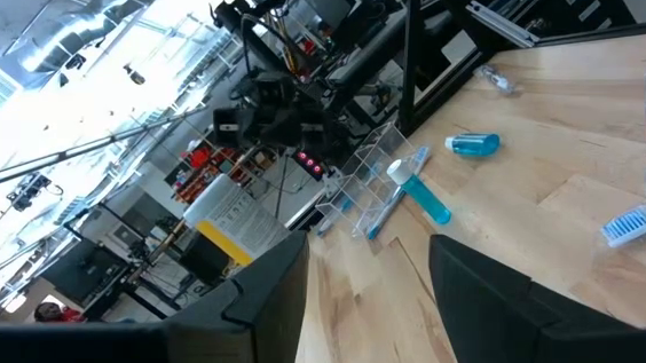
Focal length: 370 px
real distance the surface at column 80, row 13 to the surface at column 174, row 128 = 124.8 cm.
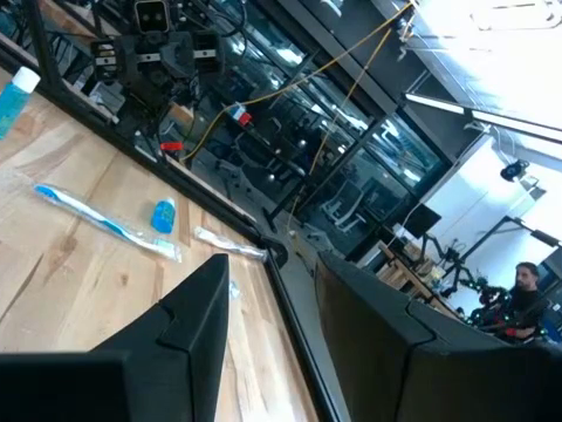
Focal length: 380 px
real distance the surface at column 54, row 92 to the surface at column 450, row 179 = 489.4 cm.
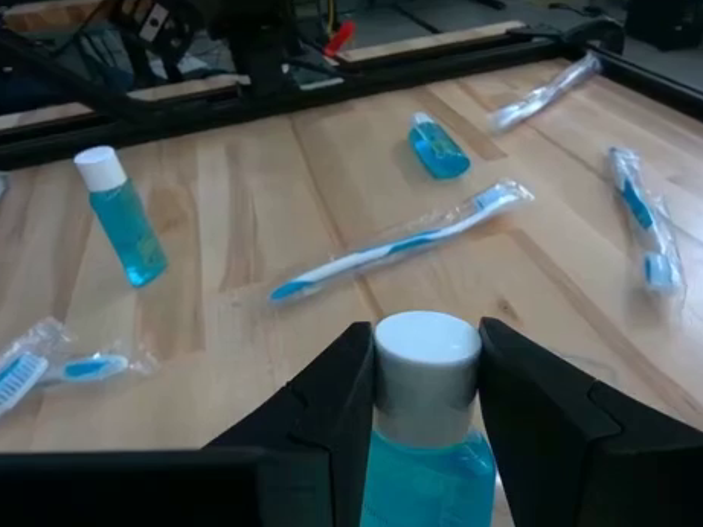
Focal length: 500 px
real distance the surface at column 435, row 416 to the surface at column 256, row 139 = 45.9 cm.
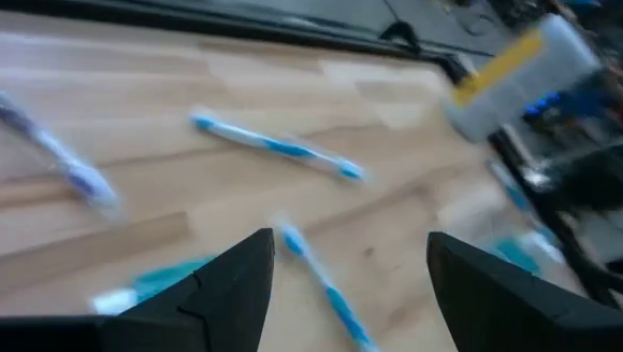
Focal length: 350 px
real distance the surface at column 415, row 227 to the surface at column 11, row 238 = 30.8 cm.
